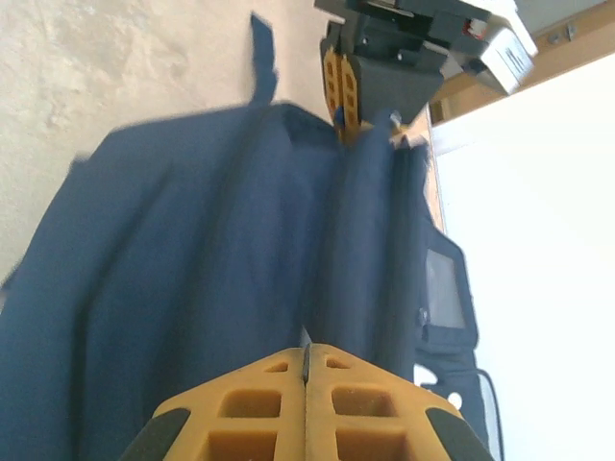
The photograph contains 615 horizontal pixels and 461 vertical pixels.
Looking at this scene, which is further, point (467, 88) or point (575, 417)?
point (467, 88)

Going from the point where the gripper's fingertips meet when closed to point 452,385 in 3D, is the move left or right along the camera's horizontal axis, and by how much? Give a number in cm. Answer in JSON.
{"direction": "right", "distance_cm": 13.4}

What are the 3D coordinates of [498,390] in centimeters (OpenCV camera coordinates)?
(28.9, 24.3, 56.3)

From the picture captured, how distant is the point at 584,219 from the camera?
0.538 m

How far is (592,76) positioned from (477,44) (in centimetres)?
51.9

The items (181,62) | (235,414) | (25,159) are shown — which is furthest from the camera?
(181,62)

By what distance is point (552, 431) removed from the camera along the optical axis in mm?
509

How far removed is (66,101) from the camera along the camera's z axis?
0.211m

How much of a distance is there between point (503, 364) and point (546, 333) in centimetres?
7.8

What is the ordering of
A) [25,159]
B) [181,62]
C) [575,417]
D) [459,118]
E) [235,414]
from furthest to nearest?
[459,118]
[575,417]
[181,62]
[25,159]
[235,414]

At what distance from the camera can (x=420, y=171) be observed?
0.197m

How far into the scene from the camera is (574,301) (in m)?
0.524

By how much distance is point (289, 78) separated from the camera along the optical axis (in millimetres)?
375

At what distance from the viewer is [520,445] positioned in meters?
0.530

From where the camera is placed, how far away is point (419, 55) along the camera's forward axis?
21.2cm

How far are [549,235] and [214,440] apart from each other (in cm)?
63.4

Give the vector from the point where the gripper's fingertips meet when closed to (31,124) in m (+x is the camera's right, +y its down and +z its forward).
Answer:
(-0.144, -0.088, 0.102)

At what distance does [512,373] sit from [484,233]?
21.9 centimetres

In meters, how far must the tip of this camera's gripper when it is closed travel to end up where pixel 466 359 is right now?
0.332

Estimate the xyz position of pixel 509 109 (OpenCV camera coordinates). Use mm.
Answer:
(357, -207, 656)

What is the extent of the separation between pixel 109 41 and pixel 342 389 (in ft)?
0.853

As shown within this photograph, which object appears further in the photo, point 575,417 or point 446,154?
point 446,154

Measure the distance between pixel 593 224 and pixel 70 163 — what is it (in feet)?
2.059

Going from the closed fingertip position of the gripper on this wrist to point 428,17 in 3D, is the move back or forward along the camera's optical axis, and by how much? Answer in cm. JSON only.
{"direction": "forward", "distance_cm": 9.5}

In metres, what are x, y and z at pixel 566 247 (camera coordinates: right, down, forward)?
(0.380, 0.028, 0.546)

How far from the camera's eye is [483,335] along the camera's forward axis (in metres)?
0.594

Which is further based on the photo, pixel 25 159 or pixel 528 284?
pixel 528 284
